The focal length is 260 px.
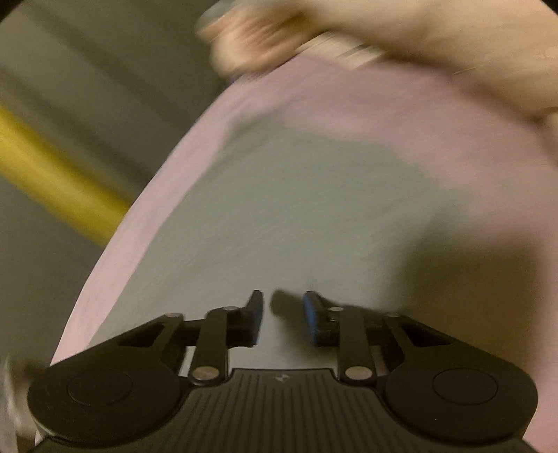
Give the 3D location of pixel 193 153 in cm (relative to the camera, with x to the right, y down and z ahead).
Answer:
(-16.0, -15.4, 42.7)

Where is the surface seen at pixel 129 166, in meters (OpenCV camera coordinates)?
(-0.764, -0.366, 1.101)

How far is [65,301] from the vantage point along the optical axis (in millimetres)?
1132

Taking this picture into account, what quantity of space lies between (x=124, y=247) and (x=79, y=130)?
94.4 cm

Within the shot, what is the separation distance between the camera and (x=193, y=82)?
107.8cm

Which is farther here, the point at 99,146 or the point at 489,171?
the point at 99,146

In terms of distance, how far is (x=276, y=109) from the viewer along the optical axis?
1.029ft

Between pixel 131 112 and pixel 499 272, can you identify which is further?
pixel 131 112

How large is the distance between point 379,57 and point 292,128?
0.505 feet

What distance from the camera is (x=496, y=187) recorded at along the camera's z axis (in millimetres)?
124

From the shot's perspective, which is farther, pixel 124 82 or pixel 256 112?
pixel 124 82

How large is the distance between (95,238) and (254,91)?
1222 mm

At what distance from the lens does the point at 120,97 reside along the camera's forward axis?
2.984 feet

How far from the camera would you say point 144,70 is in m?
0.916

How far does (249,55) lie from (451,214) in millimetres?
439

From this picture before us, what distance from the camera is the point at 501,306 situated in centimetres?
9.8

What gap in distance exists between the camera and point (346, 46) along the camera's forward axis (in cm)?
29.8

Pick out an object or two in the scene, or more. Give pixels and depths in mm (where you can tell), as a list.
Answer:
- pants [296, 216]
- pink cover [401, 105]: 196 mm
